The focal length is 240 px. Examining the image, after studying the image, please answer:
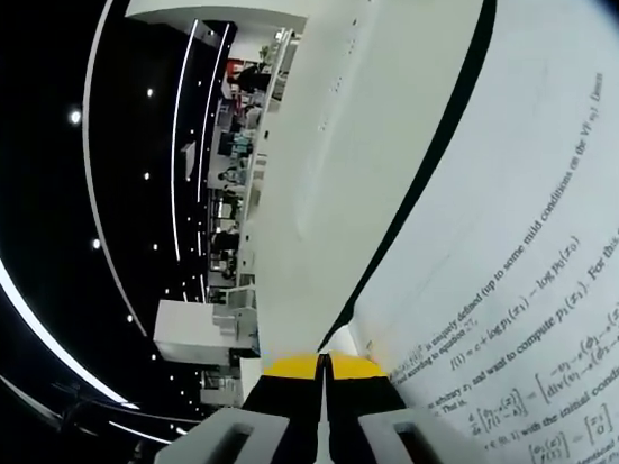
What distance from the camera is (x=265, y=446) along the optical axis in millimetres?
40

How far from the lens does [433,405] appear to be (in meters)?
0.052

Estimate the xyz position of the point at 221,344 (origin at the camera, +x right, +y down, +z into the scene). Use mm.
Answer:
(-1537, 1906, 3562)

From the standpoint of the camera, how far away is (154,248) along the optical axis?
387.6cm

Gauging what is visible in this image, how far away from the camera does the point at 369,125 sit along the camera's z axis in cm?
13.6

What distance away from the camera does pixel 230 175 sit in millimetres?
5416

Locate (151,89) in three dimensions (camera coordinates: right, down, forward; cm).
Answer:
(-272.7, -252.1, 284.2)

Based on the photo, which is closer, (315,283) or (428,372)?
(428,372)

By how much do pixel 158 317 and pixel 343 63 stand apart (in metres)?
4.959

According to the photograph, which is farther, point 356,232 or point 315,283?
point 315,283

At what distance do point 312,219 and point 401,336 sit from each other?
0.162 metres

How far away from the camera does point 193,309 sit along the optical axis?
4.012 m

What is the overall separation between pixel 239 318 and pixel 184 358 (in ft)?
6.124

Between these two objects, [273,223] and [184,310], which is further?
[184,310]

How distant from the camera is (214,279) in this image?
16.304ft

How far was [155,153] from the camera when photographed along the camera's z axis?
11.799ft

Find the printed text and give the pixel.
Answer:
(533, 314)

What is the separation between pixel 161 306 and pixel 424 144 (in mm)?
5118
